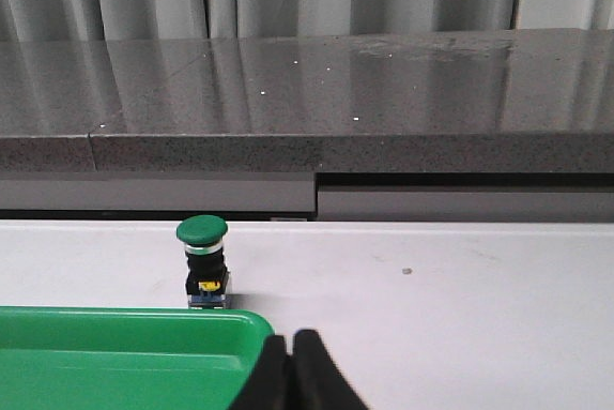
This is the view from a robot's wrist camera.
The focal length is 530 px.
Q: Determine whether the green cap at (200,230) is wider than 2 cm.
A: yes
